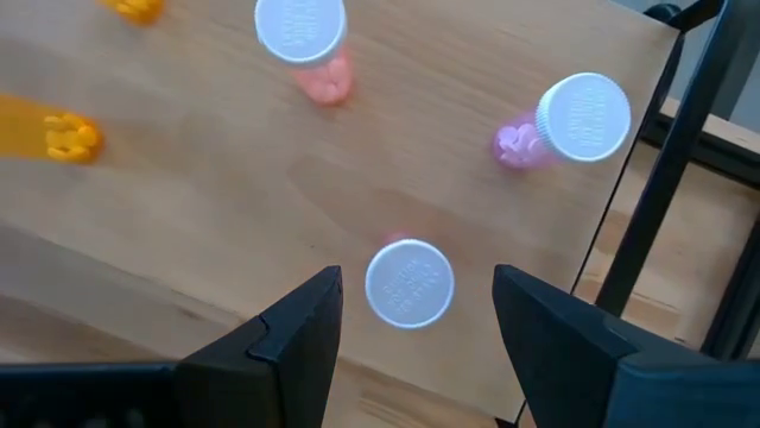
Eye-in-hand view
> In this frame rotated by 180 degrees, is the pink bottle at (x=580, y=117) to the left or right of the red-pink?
Left.
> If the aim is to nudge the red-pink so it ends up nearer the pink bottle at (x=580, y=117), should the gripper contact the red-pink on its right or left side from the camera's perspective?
Left.
